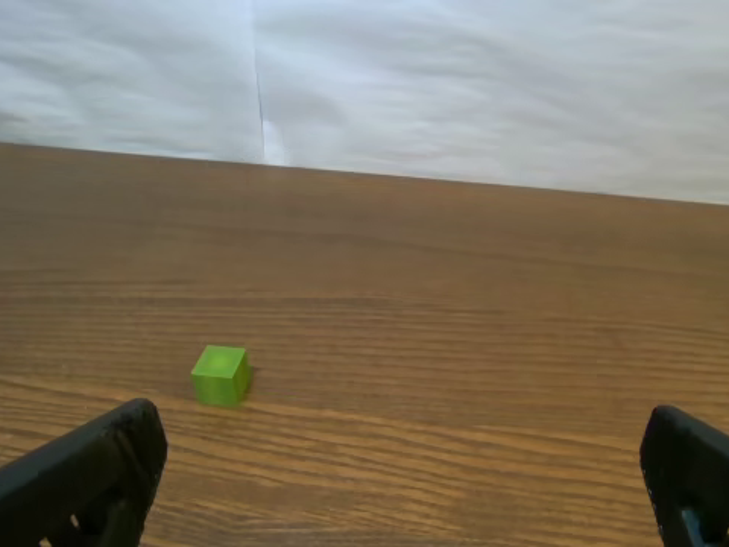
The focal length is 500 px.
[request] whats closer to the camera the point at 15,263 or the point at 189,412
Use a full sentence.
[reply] When the point at 15,263 and the point at 189,412 are compared by distance to the camera, the closer is the point at 189,412.
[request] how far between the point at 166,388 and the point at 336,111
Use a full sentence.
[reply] The distance of the point at 166,388 from the point at 336,111 is about 392 millimeters.
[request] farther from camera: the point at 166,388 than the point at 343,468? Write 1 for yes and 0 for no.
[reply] 1
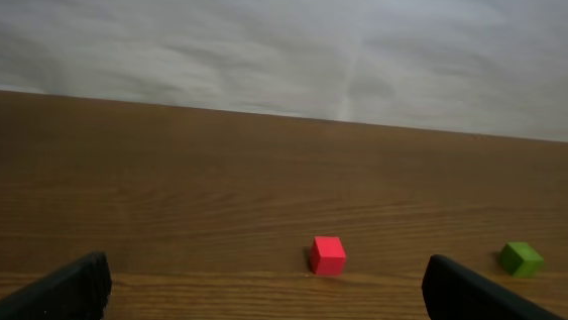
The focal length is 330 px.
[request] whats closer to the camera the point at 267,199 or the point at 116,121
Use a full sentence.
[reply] When the point at 267,199 and the point at 116,121 are compared by distance to the camera, the closer is the point at 267,199.
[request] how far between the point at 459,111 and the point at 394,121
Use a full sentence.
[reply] The distance of the point at 459,111 from the point at 394,121 is about 143 millimeters.
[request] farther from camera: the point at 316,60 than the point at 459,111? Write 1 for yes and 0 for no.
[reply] 0
